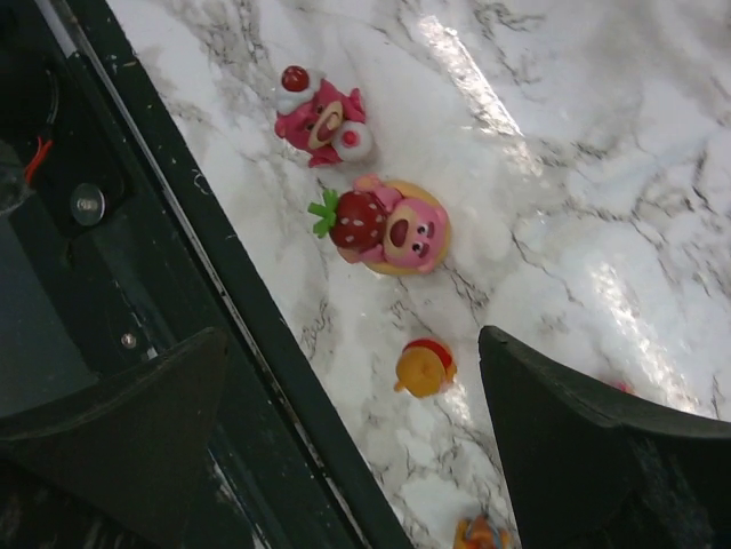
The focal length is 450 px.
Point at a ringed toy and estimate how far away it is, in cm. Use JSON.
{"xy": [386, 225], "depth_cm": 22.9}
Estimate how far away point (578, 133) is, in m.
0.234
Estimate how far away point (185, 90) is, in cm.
29.6
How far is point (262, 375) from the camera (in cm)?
30.3
